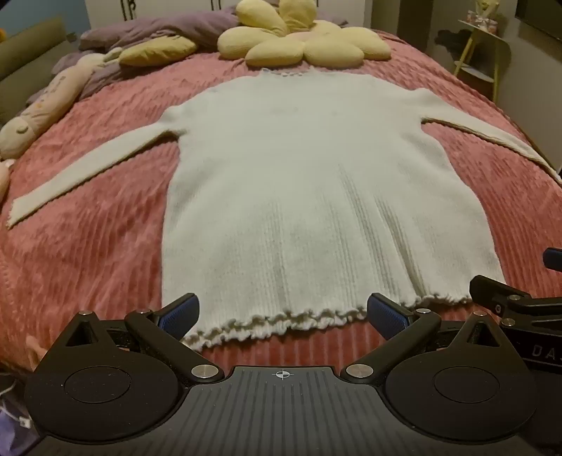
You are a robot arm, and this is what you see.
For this image, is the camera closer to the spot at pixel [413, 37] or not, when compared with the spot at pixel [230, 287]? Return a boolean.

false

Give me the depth of the spot at pixel [261, 123].

Depth: 38.0 centimetres.

distance camera the spot at pixel [302, 404]

Approximately 4.8 centimetres.

How far does the camera sit from the spot at pixel [386, 191]?

I'd estimate 28.2 centimetres.

At what distance from the camera does the spot at pixel [155, 47] appear?

Approximately 65.1 centimetres.

Estimate the true distance between the spot at pixel [413, 37] and the spot at pixel [261, 123].

I get 371.9 centimetres.

What distance is the spot at pixel [93, 58] from the camera at?

About 67.7 centimetres from the camera.

